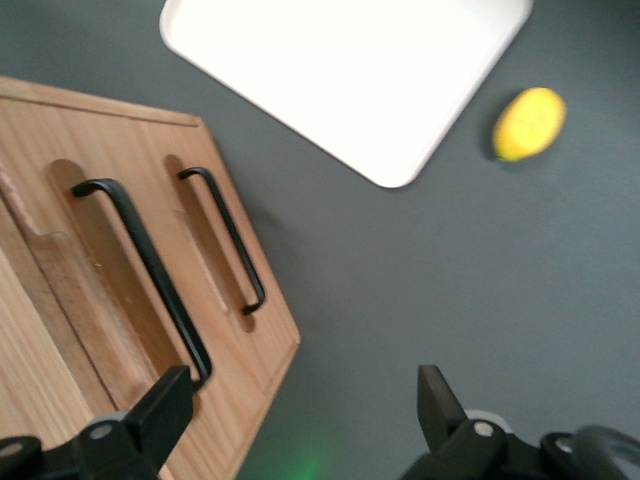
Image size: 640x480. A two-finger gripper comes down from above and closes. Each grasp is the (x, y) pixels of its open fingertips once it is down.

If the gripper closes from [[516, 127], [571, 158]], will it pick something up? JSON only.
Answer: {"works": false, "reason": "finger_hits_object"}

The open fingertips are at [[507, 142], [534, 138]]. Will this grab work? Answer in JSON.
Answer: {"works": false, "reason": "too_narrow"}

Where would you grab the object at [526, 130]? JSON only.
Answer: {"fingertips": [[487, 112], [552, 148]]}

